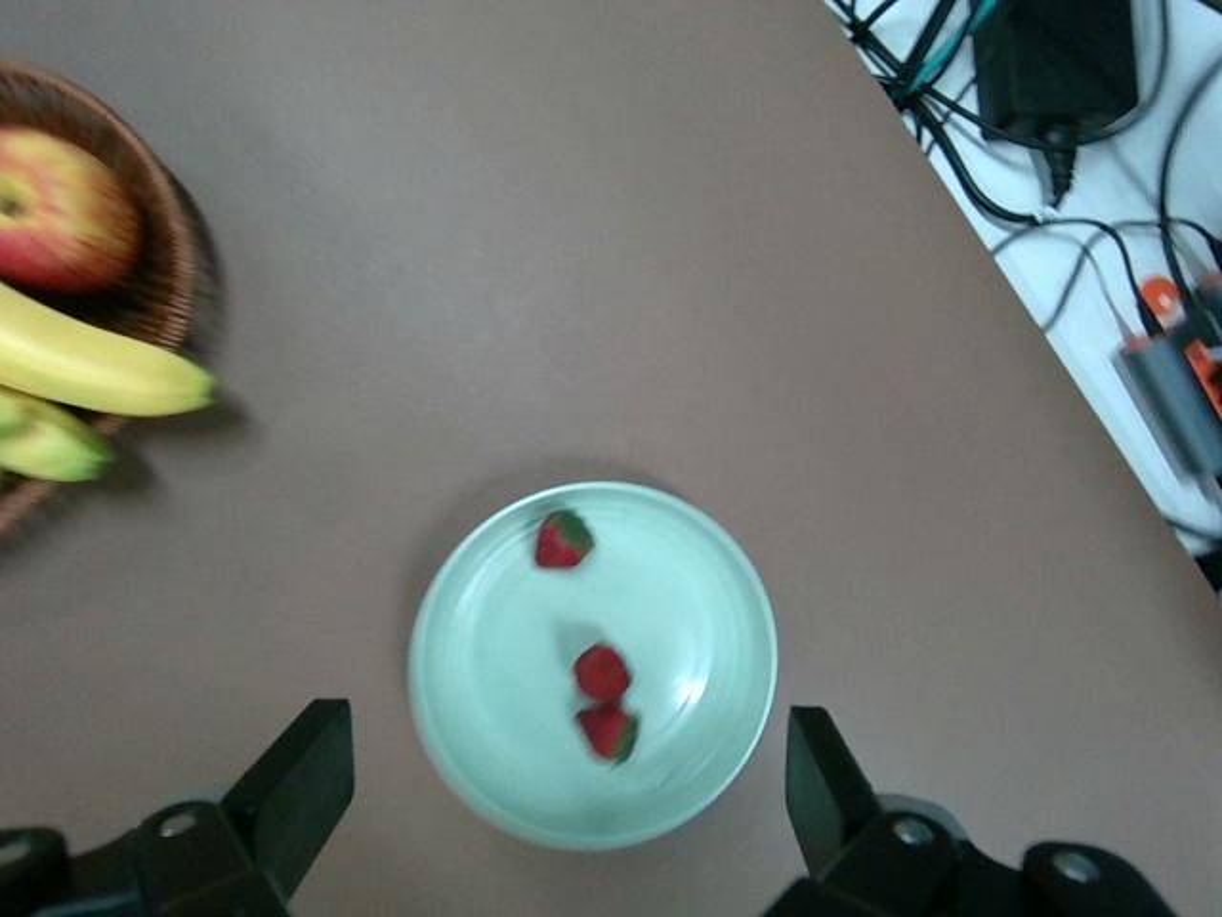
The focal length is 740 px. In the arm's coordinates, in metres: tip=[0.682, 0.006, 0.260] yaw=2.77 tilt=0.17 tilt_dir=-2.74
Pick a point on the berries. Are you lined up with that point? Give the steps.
Berries: at (562, 541)
Where the gripper would land: (544, 591)
Error right in the picture ~ 0.010 m
Error up in the picture ~ 0.030 m
Picture right, in the arm's axes = (cos(yaw), sin(yaw)) = (cos(2.77), sin(2.77)) = (-0.932, 0.363)
Picture up, in the arm's axes = (-sin(yaw), cos(yaw)) = (-0.363, -0.932)
Move = error right * picture right + error up * picture up = 0.010 * (-0.932, 0.363) + 0.030 * (-0.363, -0.932) = (-0.020, -0.024) m
Target = tip + move = (0.682, 0.006) + (-0.020, -0.024) = (0.662, -0.018) m
Length of the move = sqrt((-0.020)**2 + (-0.024)**2) = 0.031 m
Lined up (within 0.02 m)? 0.031 >= 0.02, so no
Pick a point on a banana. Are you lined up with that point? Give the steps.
Banana: at (96, 363)
Where the gripper would land: (544, 591)
Error right in the picture ~ -0.202 m
Error up in the picture ~ 0.118 m
Picture right, in the arm's axes = (cos(yaw), sin(yaw)) = (cos(2.77), sin(2.77)) = (-0.932, 0.363)
Picture up, in the arm's axes = (-sin(yaw), cos(yaw)) = (-0.363, -0.932)
Move = error right * picture right + error up * picture up = -0.202 * (-0.932, 0.363) + 0.118 * (-0.363, -0.932) = (0.145, -0.183) m
Target = tip + move = (0.682, 0.006) + (0.145, -0.183) = (0.827, -0.177) m
Length of the move = sqrt(0.145**2 + (-0.183)**2) = 0.233 m
Lined up (within 0.02 m)? 0.233 >= 0.02, so no
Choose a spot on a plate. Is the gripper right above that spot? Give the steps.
Plate: at (493, 660)
Where the gripper would land: (544, 591)
Error right in the picture ~ -0.029 m
Error up in the picture ~ -0.037 m
Picture right, in the arm's axes = (cos(yaw), sin(yaw)) = (cos(2.77), sin(2.77)) = (-0.932, 0.363)
Picture up, in the arm's axes = (-sin(yaw), cos(yaw)) = (-0.363, -0.932)
Move = error right * picture right + error up * picture up = -0.029 * (-0.932, 0.363) + (-0.037) * (-0.363, -0.932) = (0.040, 0.024) m
Target = tip + move = (0.682, 0.006) + (0.040, 0.024) = (0.722, 0.030) m
Length of the move = sqrt(0.040**2 + 0.024**2) = 0.047 m
Lined up (within 0.02 m)? 0.047 >= 0.02, so no
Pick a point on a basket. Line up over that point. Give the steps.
Basket: at (168, 287)
Where the gripper would land: (544, 591)
Error right in the picture ~ -0.190 m
Error up in the picture ~ 0.165 m
Picture right, in the arm's axes = (cos(yaw), sin(yaw)) = (cos(2.77), sin(2.77)) = (-0.932, 0.363)
Picture up, in the arm's axes = (-sin(yaw), cos(yaw)) = (-0.363, -0.932)
Move = error right * picture right + error up * picture up = -0.190 * (-0.932, 0.363) + 0.165 * (-0.363, -0.932) = (0.117, -0.223) m
Target = tip + move = (0.682, 0.006) + (0.117, -0.223) = (0.799, -0.217) m
Length of the move = sqrt(0.117**2 + (-0.223)**2) = 0.252 m
Already lined up (within 0.02 m)? 0.252 >= 0.02, so no
